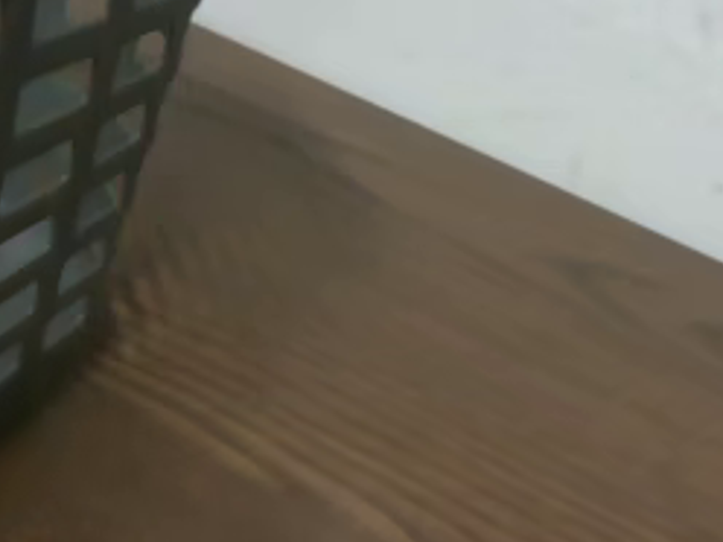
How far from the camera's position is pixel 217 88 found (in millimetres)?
587

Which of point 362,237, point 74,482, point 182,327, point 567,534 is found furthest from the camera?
point 362,237

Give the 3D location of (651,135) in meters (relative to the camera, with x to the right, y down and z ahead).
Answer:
(0.185, -0.086, 0.589)

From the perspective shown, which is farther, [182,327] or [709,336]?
[709,336]

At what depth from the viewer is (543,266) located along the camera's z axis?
52.5 cm

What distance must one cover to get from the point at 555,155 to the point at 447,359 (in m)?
0.242

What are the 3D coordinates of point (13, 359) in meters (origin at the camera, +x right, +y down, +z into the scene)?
(-0.100, 0.026, 0.284)

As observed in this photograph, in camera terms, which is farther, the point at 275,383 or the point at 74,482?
the point at 275,383

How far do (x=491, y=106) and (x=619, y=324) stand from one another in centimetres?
19.1

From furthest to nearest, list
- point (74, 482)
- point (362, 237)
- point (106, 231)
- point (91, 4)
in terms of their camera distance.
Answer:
point (362, 237) → point (74, 482) → point (106, 231) → point (91, 4)

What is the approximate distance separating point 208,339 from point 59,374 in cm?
6.9

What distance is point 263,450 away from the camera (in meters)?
0.348

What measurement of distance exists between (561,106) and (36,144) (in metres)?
0.437

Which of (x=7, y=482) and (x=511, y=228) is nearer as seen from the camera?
(x=7, y=482)

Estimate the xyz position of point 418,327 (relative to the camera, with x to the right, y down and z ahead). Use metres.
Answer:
(0.027, 0.026, 0.441)

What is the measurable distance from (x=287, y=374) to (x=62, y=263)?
0.439 ft

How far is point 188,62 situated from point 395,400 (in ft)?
1.013

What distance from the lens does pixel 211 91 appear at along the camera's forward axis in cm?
58.4

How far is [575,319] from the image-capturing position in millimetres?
487

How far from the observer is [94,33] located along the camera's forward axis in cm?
21.9

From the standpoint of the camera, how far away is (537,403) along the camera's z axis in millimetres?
420

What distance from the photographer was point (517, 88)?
60.8cm

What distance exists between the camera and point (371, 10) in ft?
2.037
